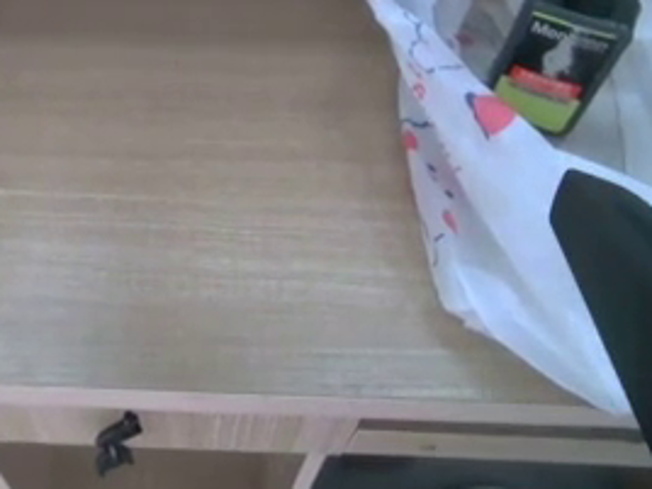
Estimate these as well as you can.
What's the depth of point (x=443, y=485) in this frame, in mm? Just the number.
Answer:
1137
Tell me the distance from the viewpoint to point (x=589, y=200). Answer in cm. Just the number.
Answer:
12.9
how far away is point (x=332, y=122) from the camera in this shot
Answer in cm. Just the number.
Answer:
54.1
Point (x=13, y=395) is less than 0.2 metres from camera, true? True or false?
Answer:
false
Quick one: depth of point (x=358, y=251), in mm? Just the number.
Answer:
489
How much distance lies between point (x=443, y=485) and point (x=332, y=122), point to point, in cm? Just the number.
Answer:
73.3
